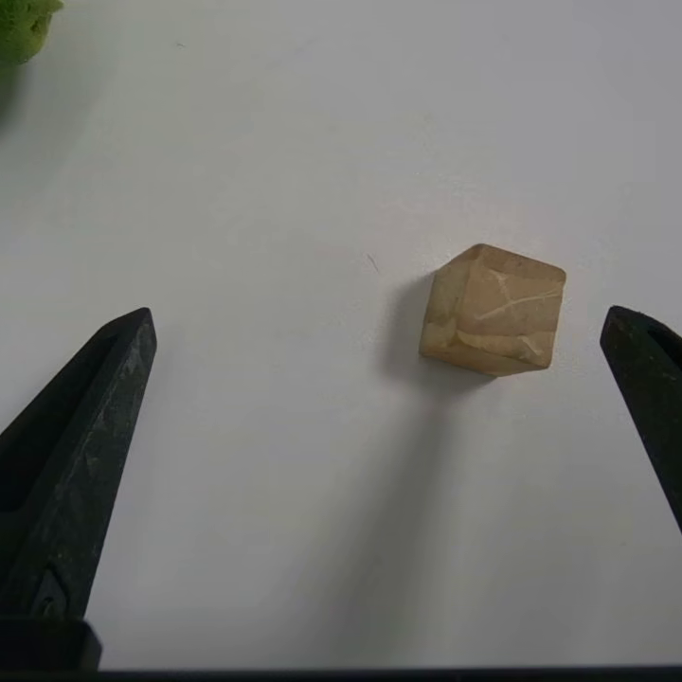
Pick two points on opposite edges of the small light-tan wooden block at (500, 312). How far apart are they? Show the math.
True span ≈ 3.4 cm
Endpoints: (429, 297), (558, 325)
Span in the image = sqrt((558 - 429)^2 + (325 - 297)^2) = 132 px
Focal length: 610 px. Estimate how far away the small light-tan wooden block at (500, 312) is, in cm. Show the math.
Distance = focal length * true span / span in the image = 610 * 3.4 / 132 = 15.7 cm
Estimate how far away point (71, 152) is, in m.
0.157
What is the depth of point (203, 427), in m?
0.154
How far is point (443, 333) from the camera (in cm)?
14.9
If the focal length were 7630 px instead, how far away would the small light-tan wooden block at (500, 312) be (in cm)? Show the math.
Distance = focal length * true span / span in the image = 7630 * 3.4 / 132 = 196.5 cm
